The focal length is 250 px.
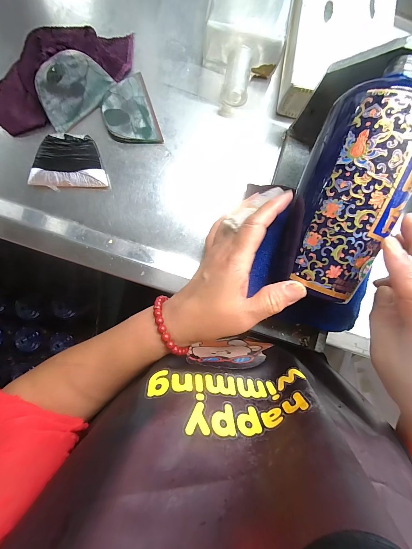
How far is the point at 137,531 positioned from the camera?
4.92 inches

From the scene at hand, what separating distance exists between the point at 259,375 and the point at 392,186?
0.597 feet

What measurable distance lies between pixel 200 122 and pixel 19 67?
0.210 meters

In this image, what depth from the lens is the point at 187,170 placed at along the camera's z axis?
1.012 ft

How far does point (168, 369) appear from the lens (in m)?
0.210

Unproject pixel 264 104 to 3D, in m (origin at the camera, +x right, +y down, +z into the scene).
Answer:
(0.073, -0.212, 0.313)

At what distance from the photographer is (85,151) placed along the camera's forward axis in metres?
0.292

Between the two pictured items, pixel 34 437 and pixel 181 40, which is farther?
pixel 181 40

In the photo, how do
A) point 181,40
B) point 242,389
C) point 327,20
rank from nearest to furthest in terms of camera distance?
point 242,389 < point 327,20 < point 181,40

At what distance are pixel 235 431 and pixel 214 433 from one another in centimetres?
1.6

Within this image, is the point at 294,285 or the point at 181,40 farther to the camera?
the point at 181,40

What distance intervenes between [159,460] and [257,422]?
74 mm

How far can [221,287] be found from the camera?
20.3 cm

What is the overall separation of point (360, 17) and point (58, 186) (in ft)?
1.256

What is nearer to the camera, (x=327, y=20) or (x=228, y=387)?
(x=228, y=387)

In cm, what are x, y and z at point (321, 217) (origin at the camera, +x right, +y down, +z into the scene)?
(9.0, -4.5, 19.5)

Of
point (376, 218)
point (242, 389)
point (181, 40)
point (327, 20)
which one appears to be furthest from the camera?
point (181, 40)

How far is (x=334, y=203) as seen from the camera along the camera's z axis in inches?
7.44

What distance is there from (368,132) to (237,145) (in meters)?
0.171

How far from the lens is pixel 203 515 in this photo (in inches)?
5.26

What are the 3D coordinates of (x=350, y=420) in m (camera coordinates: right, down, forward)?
(0.122, 0.124, 0.212)

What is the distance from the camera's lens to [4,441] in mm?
180

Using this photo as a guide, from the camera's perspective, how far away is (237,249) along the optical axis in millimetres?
207
